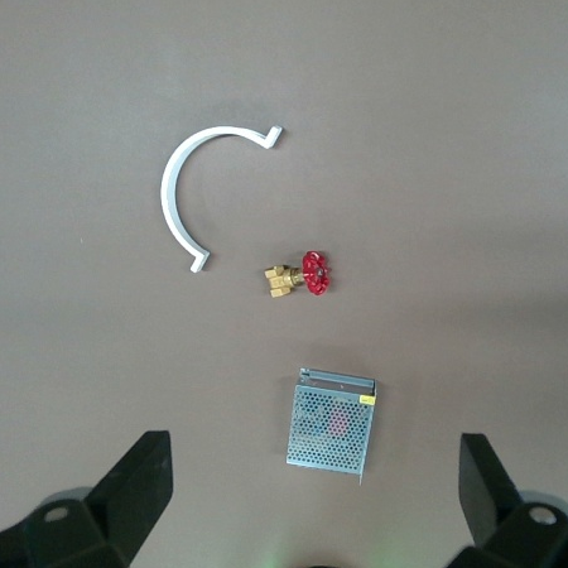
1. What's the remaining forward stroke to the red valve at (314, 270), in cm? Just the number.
40
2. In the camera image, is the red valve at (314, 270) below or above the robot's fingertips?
above
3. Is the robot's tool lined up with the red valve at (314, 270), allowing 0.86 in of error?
no
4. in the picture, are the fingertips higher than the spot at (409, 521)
yes
